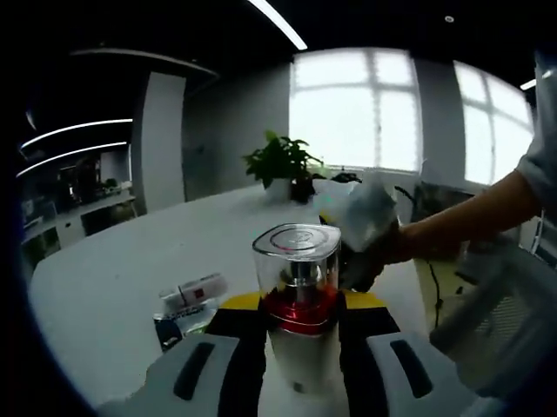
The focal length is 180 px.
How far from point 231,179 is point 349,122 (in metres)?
1.908

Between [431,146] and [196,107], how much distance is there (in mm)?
3854

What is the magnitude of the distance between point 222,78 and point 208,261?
3.287m

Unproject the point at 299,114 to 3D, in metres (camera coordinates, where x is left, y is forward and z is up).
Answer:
(-0.035, 2.217, 1.341)

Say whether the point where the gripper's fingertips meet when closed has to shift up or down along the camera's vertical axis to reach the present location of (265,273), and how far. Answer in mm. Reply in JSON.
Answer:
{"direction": "up", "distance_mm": 22}

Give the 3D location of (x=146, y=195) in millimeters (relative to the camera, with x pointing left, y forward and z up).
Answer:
(2035, 1866, 259)

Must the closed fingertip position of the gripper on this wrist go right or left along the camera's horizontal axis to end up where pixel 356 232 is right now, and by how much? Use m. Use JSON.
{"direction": "right", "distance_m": 0.054}

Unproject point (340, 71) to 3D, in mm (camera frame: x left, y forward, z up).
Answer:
(-579, 1864, 1901)

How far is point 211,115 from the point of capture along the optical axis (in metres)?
2.598

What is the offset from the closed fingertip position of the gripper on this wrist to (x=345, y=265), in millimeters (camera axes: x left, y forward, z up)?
(-54, 61, -4)

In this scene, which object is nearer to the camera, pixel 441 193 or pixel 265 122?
pixel 441 193

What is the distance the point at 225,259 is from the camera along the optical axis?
39.5cm

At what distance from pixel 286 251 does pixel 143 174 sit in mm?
2694

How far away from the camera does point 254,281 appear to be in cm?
32.1

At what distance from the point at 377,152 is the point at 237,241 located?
208.3 cm

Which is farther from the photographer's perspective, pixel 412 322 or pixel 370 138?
pixel 370 138

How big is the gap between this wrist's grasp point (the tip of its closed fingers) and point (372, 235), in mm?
80

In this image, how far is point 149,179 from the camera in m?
1.864

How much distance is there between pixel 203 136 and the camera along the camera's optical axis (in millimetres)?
2737

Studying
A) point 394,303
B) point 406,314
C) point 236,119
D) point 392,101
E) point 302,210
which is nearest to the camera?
point 406,314

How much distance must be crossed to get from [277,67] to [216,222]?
8.660 feet

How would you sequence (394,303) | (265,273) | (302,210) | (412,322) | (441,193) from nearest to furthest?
(265,273) → (412,322) → (394,303) → (302,210) → (441,193)

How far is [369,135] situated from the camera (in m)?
1.993

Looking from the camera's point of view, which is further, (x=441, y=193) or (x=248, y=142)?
(x=248, y=142)

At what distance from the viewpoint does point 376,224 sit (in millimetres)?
149

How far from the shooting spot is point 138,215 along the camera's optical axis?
1.988 meters

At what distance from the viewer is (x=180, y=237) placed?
50.0 cm
